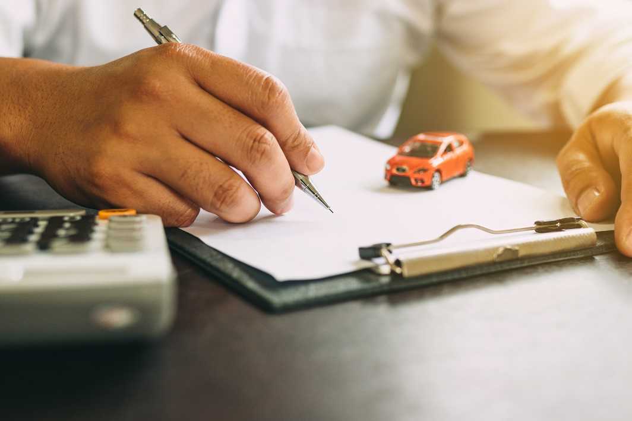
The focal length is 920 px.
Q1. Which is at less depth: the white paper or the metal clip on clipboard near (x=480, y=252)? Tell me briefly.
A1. The metal clip on clipboard.

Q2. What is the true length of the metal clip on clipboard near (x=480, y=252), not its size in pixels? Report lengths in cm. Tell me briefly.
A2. About 11.9 centimetres.

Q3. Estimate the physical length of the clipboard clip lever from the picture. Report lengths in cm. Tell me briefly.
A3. Approximately 11.3 centimetres.

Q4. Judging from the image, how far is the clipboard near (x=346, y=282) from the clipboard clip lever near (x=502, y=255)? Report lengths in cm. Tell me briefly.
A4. About 8.5 centimetres.

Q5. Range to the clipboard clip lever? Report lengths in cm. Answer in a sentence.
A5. It's roughly 46.7 centimetres from the lens.

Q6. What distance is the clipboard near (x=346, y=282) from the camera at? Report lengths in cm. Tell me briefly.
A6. Around 44.1 centimetres.

